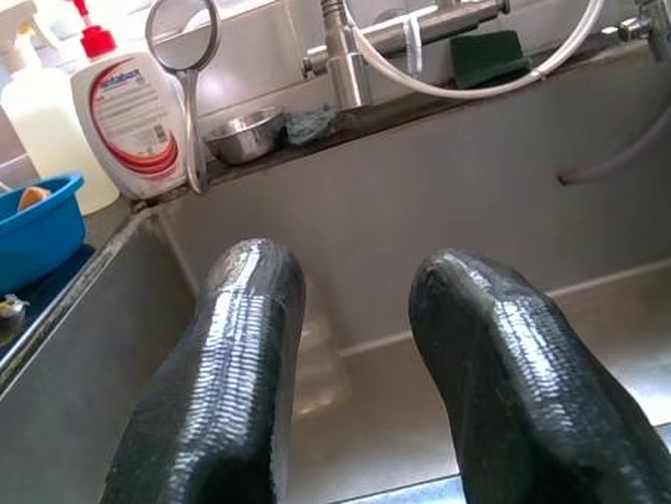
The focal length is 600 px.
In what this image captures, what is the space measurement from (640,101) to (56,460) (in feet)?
1.712

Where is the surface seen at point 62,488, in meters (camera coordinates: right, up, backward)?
(-0.148, -0.128, -0.323)

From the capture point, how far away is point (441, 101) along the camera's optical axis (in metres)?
0.519

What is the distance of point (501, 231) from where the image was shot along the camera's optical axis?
1.864 ft

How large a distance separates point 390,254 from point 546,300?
1.654ft

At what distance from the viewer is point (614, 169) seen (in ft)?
1.783

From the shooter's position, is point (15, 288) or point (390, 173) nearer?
point (15, 288)

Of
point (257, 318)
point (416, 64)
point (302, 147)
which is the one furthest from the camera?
point (302, 147)

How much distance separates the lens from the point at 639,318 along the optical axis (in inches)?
21.13

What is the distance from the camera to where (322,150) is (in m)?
0.531

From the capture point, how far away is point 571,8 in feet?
1.739

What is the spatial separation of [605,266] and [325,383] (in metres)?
0.292

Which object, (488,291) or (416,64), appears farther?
(416,64)

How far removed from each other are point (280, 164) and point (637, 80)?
31.8 cm

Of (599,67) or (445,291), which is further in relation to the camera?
(599,67)

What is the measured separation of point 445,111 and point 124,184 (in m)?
0.299

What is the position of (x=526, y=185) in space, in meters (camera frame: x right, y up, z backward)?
(0.176, 0.062, -0.550)

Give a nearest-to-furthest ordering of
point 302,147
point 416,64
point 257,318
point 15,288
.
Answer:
point 257,318 → point 15,288 → point 416,64 → point 302,147

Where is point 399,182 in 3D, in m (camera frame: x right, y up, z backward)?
(0.059, 0.064, -0.548)

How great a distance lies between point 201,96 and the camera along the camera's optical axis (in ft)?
1.841

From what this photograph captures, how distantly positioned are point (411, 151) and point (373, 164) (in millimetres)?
36

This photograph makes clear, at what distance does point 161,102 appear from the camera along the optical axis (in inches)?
20.83

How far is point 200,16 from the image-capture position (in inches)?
21.07
